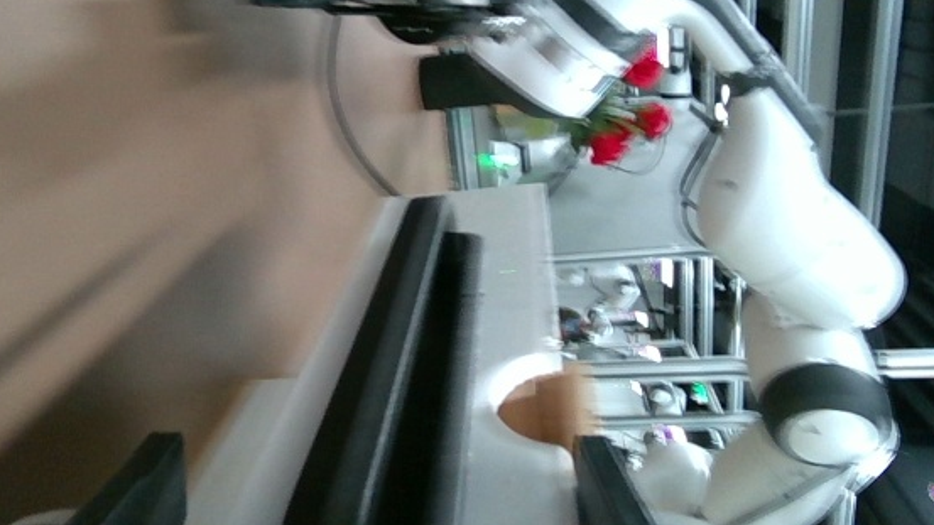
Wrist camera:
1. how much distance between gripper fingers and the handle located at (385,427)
0.6 centimeters.
